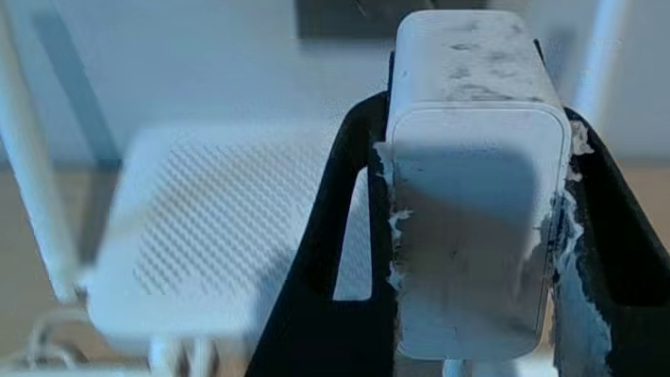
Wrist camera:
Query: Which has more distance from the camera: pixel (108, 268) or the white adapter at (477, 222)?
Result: Pixel (108, 268)
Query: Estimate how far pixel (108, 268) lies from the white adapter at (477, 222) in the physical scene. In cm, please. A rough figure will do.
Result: Approx. 25 centimetres
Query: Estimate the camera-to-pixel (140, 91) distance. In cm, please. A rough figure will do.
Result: Approx. 34 centimetres
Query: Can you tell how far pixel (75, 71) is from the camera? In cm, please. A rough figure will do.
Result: Approx. 32 centimetres
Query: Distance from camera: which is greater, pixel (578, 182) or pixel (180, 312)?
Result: Pixel (180, 312)
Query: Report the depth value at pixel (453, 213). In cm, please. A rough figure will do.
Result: Approx. 10 centimetres
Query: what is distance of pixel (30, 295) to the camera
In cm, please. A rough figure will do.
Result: Approx. 34 centimetres
